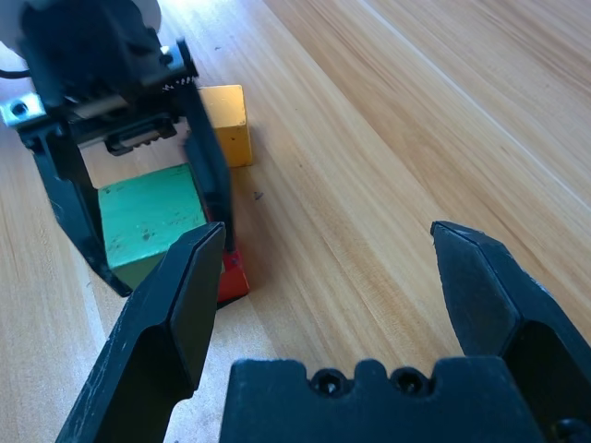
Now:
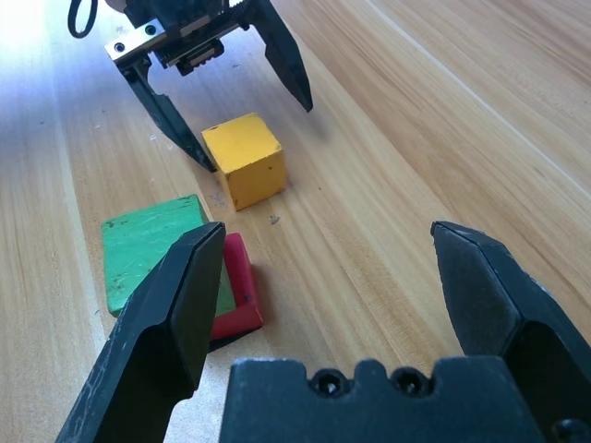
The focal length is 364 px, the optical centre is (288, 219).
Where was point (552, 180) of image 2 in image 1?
[515, 157]
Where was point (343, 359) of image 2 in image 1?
[324, 321]
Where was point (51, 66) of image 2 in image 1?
hidden
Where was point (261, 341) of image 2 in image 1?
[248, 306]
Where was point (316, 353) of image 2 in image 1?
[299, 316]
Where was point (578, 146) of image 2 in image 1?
[539, 126]
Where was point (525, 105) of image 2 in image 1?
[493, 88]
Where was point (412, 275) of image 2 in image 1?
[387, 244]
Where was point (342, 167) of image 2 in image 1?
[322, 145]
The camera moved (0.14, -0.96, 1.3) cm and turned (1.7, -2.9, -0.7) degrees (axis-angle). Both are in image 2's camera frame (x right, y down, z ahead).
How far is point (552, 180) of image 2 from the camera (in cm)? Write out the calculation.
Match in image 1: (515, 157)
Lens distortion: small
Corrected for the turn = (515, 157) rotated by (-1.7, 2.9, 0.7) degrees = (541, 169)
Shift in x = 541 - 552 = -11 px
Pixels from centre = 541 - 288 = 253 px
Depth = (focal length * move right - pixels from centre * move ahead) / shift = (364 * 0.14 - 253 * 1.3) / (-11) = (50.96 - 328.9) / (-11) = -277.94 / (-11) = 25.3 cm
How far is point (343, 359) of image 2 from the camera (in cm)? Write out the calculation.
Match in image 1: (324, 321)
Lens distortion: small
Corrected for the turn = (324, 321) rotated by (-1.7, 2.9, 0.7) degrees = (342, 334)
Shift in y = 334 - 359 = -25 px
Pixels from centre = 334 - 219 = 115 px
Depth = (focal length * move down - pixels from centre * move ahead) / shift = (364 * (-0.96) - 115 * 1.3) / (-25) = (-349.44 - 149.5) / (-25) = -498.94 / (-25) = 20.0 cm
